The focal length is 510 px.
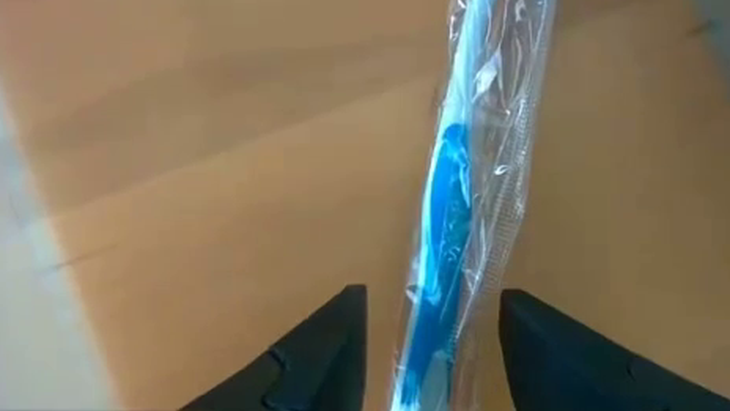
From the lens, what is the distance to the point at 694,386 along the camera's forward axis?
0.061 m

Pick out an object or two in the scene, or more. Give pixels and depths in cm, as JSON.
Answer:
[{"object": "blue-handled toothbrush", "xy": [442, 225], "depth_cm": 11.6}]

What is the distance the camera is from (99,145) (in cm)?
12.0

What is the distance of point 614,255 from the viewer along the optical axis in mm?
121

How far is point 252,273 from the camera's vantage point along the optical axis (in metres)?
0.118

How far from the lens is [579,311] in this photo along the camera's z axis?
0.392ft

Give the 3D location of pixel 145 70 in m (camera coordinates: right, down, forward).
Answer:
(-0.051, -0.031, 0.122)

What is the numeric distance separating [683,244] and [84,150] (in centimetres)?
14.4

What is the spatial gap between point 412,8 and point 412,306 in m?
0.072

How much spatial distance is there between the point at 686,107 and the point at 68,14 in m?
0.150

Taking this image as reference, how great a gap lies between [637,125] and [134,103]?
0.121 meters

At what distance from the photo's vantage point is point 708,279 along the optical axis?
121mm

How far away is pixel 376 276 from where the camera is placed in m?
0.119

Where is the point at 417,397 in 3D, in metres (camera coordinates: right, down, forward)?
(0.012, 0.043, 0.113)

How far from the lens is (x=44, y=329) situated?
0.115m
